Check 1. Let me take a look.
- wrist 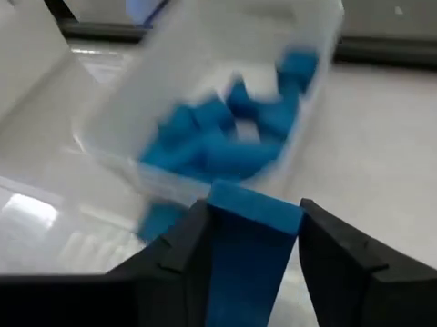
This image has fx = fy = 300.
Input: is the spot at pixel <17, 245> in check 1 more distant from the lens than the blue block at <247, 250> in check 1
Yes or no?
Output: Yes
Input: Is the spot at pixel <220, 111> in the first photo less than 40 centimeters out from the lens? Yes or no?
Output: Yes
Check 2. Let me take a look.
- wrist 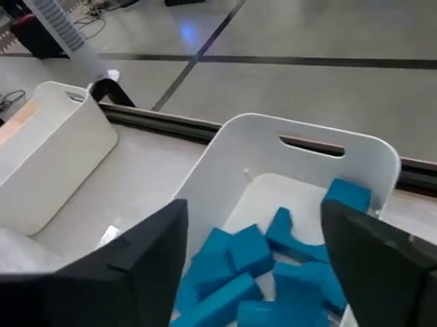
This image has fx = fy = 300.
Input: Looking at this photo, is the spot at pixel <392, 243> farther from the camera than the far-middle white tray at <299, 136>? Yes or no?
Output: No
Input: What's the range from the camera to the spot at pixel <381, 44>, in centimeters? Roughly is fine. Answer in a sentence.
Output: The range from the camera to the spot at pixel <381, 44> is 147 centimeters.
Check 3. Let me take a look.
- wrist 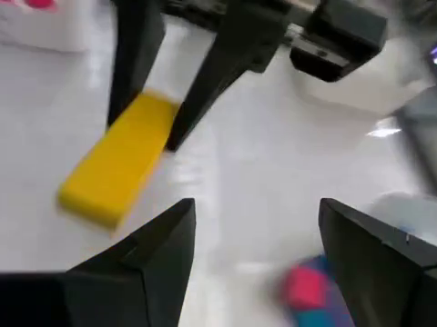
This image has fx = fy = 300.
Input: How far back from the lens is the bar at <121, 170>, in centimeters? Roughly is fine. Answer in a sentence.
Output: Looking through the camera, the bar at <121, 170> is about 12 centimeters away.
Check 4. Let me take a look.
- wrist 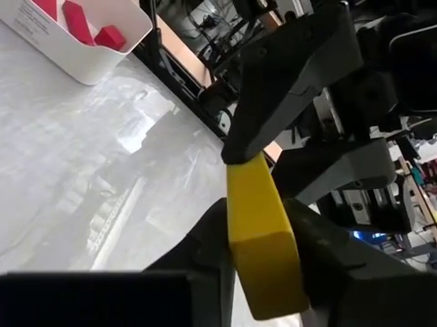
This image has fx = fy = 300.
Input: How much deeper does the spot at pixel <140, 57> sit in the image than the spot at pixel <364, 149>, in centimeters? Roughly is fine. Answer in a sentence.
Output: Taking the spot at pixel <364, 149> as the reference, the spot at pixel <140, 57> is farther away by 39 centimeters.
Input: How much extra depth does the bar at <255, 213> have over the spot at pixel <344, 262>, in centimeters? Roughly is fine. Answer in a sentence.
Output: The front-to-back separation from the spot at pixel <344, 262> back to the bar at <255, 213> is 2 centimeters.
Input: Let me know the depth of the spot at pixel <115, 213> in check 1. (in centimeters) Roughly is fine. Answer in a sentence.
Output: The spot at pixel <115, 213> in check 1 sits 26 centimeters from the camera.
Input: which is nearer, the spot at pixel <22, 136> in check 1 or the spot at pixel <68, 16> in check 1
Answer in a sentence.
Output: Of the spot at pixel <22, 136> in check 1 and the spot at pixel <68, 16> in check 1, the shallower in depth is the spot at pixel <22, 136> in check 1.
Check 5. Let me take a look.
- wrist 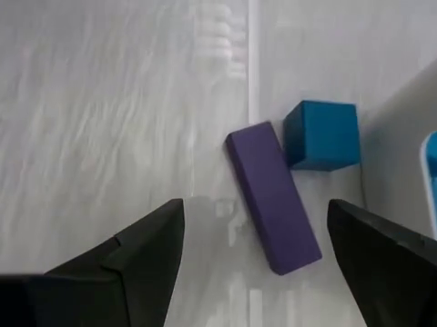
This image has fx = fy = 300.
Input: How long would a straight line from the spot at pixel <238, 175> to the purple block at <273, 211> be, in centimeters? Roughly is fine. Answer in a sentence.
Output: In the real scene, the spot at pixel <238, 175> and the purple block at <273, 211> are separated by 3 centimeters, point to point.
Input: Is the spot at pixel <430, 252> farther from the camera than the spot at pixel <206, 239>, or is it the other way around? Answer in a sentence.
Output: In terms of distance to the camera, between the spot at pixel <430, 252> and the spot at pixel <206, 239> the larger belongs to the spot at pixel <206, 239>.
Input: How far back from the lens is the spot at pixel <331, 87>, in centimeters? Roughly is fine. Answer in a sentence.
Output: From the viewpoint of this photo, the spot at pixel <331, 87> is 18 centimeters away.
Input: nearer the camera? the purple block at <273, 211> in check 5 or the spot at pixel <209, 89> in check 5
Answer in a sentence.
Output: Looking at the purple block at <273, 211> in check 5 and the spot at pixel <209, 89> in check 5, what sits nearer the lens is the purple block at <273, 211> in check 5.
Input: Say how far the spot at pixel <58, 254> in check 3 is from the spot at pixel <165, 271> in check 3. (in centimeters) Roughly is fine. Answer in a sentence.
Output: The Euclidean distance from the spot at pixel <58, 254> in check 3 to the spot at pixel <165, 271> in check 3 measures 23 centimeters.
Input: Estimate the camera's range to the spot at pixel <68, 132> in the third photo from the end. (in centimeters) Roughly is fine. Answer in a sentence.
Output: The camera's distance to the spot at pixel <68, 132> in the third photo from the end comes out to 33 centimeters.
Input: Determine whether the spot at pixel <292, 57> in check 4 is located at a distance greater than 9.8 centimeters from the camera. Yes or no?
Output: Yes
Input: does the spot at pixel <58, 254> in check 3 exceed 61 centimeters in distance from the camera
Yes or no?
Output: No
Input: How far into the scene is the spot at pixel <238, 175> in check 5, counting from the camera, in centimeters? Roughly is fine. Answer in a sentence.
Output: The distance from the camera to the spot at pixel <238, 175> in check 5 is 16 centimeters.
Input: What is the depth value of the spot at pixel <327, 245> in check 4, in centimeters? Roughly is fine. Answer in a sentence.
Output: From the look of it, the spot at pixel <327, 245> in check 4 is 7 centimeters from the camera.
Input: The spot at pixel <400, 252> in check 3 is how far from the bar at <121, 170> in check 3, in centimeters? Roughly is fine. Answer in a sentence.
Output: In the real scene, the bar at <121, 170> in check 3 and the spot at pixel <400, 252> in check 3 are separated by 10 centimeters, point to point.
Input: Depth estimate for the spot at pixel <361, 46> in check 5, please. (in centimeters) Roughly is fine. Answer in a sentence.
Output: The z-distance from the camera to the spot at pixel <361, 46> in check 5 is 19 centimeters.
